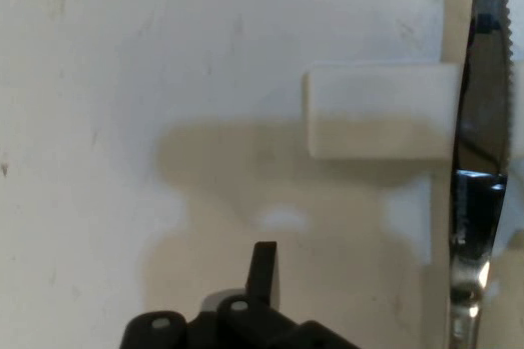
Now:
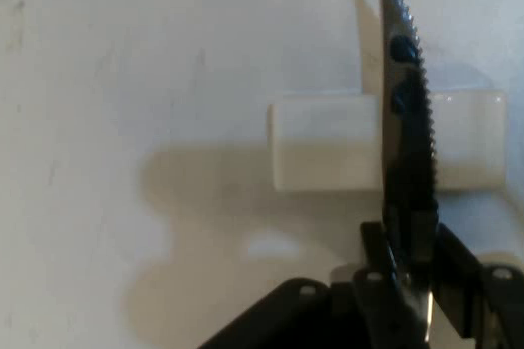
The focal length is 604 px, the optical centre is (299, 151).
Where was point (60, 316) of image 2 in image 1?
[99, 276]
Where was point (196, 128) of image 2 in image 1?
[233, 96]
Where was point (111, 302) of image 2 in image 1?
[149, 263]
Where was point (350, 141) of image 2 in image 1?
[385, 110]
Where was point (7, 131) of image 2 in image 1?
[49, 97]
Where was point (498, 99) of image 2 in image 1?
out of view
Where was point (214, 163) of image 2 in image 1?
[250, 131]
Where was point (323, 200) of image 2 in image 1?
[356, 168]
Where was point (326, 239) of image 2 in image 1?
[358, 206]
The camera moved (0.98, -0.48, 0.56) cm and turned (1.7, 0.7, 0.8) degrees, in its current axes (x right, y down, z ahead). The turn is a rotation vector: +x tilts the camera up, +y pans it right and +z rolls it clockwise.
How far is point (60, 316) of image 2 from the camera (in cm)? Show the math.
Same point in image 1: (99, 276)
Lens distortion: small
Without the rotation = (99, 276) rotated by (-1.7, -0.7, -0.8) degrees = (91, 298)
Disparity in x = 91 - 60 = 31 px
Pixels from centre = 91 - 299 = -208 px
Depth = (focal length * move right - pixels from centre * move ahead) / disparity = (604 * 0.98 - (-208) * 0.56) / 31 = (591.92 - (-116.48)) / 31 = 708.4 / 31 = 22.9 cm
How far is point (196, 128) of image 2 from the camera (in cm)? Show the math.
Same point in image 1: (233, 96)
Lens distortion: small
Without the rotation = (233, 96) rotated by (-1.7, -0.7, -0.8) degrees = (225, 115)
Disparity in x = 225 - 196 = 29 px
Pixels from centre = 225 - 299 = -74 px
Depth = (focal length * move right - pixels from centre * move ahead) / disparity = (604 * 0.98 - (-74) * 0.56) / 29 = (591.92 - (-41.44)) / 29 = 633.36 / 29 = 21.8 cm
